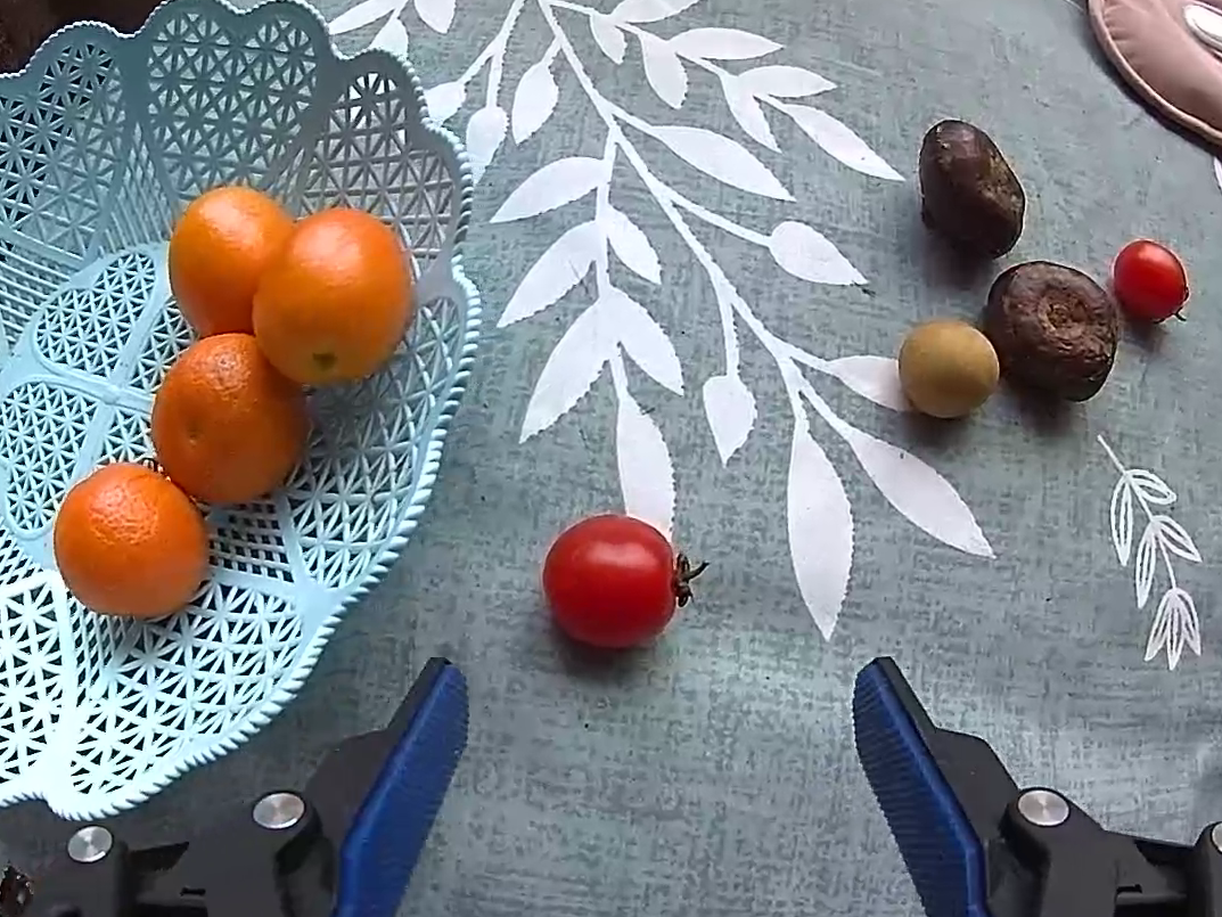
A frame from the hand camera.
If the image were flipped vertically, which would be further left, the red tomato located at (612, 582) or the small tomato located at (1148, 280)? The red tomato
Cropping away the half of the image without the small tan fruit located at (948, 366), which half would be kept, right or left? Right
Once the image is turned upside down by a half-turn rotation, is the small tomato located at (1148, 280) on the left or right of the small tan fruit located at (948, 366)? Left
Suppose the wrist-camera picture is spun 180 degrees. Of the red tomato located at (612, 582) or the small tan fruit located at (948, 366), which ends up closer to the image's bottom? The small tan fruit
